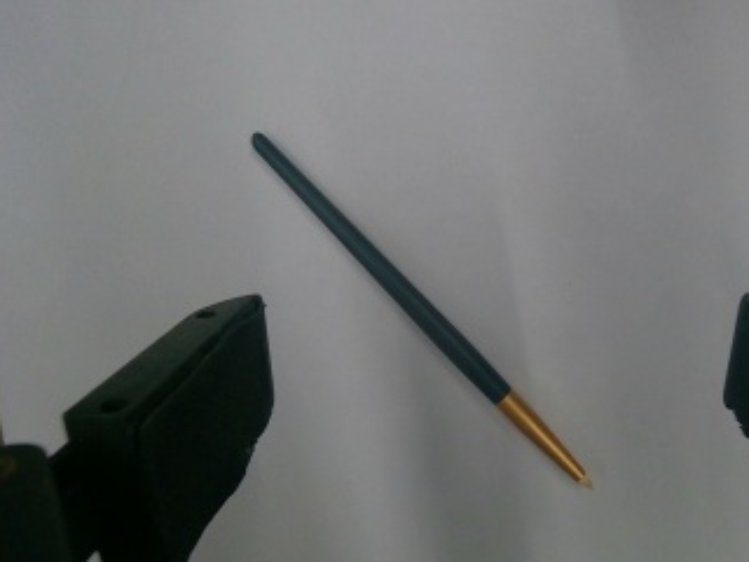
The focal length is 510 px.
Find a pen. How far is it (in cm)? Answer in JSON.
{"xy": [417, 305], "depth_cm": 15.8}
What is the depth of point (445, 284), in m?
0.161
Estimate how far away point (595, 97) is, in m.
0.162
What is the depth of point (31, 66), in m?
0.155
